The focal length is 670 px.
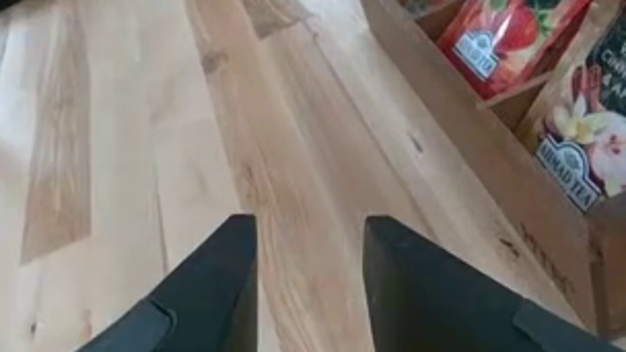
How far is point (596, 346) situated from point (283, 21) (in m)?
0.413

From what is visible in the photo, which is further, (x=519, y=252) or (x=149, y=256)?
(x=149, y=256)

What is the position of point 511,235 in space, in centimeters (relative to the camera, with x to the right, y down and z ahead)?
(8.0, 2.4, 28.3)

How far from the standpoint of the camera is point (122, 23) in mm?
547

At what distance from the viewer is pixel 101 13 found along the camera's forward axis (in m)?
0.575

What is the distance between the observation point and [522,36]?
282 millimetres

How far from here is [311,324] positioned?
0.284 meters

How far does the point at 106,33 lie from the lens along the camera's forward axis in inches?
21.45

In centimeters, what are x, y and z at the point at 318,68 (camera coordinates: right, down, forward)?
(0.2, -6.6, 40.8)

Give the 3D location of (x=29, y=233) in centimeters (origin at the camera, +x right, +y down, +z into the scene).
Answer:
(-17.0, 3.5, 38.9)

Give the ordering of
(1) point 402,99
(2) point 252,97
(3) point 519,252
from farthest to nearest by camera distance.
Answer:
(2) point 252,97 → (1) point 402,99 → (3) point 519,252

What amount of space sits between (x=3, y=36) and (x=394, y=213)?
483mm

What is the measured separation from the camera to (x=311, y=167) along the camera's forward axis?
34.8 cm

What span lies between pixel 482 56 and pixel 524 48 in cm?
2.1

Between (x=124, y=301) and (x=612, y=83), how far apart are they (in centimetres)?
23.3

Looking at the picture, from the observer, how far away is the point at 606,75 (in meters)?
0.237

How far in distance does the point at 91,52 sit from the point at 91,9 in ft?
0.274

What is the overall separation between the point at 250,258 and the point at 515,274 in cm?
20.3

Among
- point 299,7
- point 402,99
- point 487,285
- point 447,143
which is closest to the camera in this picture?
point 487,285

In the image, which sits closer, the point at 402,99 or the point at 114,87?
the point at 402,99

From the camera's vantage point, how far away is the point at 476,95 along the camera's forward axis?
274mm

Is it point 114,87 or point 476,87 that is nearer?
point 476,87

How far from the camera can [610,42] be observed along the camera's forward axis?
0.237 m
